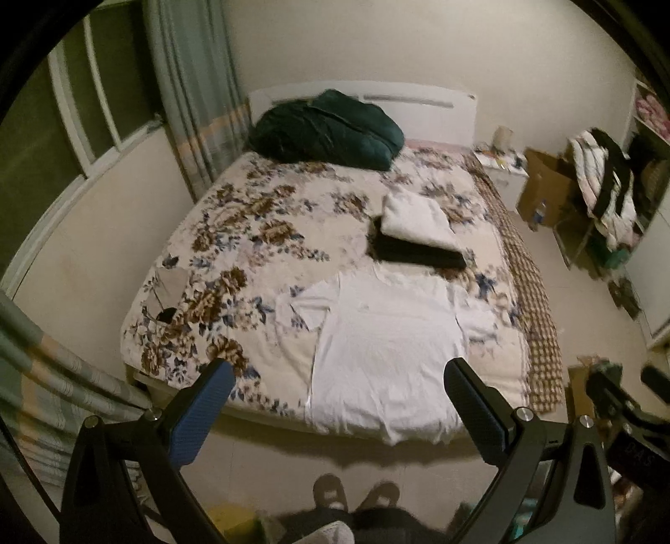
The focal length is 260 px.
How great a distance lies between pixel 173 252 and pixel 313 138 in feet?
3.126

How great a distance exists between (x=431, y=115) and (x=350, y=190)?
3.448ft

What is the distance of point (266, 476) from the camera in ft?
2.773

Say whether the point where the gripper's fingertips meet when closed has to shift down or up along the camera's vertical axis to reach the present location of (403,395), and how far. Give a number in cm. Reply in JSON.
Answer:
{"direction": "down", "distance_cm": 27.0}

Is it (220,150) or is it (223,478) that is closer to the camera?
(223,478)

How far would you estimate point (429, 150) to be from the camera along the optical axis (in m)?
1.528

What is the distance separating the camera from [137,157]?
93.3cm

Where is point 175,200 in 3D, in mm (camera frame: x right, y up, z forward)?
(-1009, 524, 1315)

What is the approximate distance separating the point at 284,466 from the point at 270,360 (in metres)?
0.563

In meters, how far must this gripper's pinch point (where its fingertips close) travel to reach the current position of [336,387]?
0.599

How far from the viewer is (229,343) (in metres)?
0.759

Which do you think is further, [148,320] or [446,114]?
[446,114]

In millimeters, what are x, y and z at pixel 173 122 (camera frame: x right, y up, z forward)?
(-919, 905, 1010)

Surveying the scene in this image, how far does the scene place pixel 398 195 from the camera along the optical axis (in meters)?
0.884

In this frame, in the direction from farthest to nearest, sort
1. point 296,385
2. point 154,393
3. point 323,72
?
point 323,72
point 154,393
point 296,385

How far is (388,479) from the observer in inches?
32.21

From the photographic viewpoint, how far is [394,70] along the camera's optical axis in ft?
4.321

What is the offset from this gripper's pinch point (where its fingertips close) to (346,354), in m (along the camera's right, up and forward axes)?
(0.026, -0.168, 0.597)

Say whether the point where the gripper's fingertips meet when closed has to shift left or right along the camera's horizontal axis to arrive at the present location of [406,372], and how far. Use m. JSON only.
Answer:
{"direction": "right", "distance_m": 0.196}

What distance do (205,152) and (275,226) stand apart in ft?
2.893

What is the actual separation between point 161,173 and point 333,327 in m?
1.325

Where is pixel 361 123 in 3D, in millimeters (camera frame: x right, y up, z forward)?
(146, 957, 1317)

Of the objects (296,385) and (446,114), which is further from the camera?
(446,114)

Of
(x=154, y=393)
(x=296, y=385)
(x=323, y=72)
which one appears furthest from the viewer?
(x=323, y=72)

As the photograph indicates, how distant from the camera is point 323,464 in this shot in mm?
879

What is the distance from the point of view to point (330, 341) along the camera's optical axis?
2.456 feet

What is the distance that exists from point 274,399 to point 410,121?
1916mm
